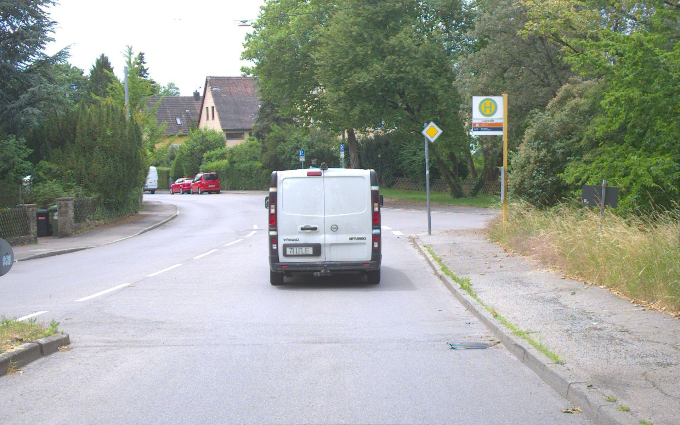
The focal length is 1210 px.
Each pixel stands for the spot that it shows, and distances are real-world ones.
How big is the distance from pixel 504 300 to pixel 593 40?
1077 centimetres

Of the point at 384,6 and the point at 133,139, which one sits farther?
the point at 384,6

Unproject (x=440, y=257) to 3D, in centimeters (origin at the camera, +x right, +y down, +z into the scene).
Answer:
(207, 98, 2439)

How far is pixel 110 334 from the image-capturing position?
1344 cm

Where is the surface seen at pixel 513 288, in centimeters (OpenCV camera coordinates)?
(249, 113, 1724)

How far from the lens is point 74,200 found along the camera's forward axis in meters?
40.6

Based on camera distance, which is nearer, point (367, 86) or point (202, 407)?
point (202, 407)

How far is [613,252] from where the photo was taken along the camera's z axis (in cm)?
1686

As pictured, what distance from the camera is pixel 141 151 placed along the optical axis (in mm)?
47031

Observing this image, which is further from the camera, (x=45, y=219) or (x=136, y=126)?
(x=136, y=126)

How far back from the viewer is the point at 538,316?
13569 mm

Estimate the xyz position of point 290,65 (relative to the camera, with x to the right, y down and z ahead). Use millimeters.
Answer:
(-2827, -8513, 73062)

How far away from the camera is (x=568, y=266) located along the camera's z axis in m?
19.9

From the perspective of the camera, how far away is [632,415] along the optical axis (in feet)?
25.1

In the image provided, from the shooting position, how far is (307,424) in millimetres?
7999

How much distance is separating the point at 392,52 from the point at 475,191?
28.1 ft

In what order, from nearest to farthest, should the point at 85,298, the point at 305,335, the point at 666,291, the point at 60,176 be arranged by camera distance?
1. the point at 305,335
2. the point at 666,291
3. the point at 85,298
4. the point at 60,176

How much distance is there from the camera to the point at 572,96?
30.0 metres

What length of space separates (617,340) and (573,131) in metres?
18.3

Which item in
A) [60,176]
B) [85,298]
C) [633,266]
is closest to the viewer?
[633,266]

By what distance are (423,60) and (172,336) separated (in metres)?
43.3

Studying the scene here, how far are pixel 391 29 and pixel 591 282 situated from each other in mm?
40435

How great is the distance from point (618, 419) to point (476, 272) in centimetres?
1297
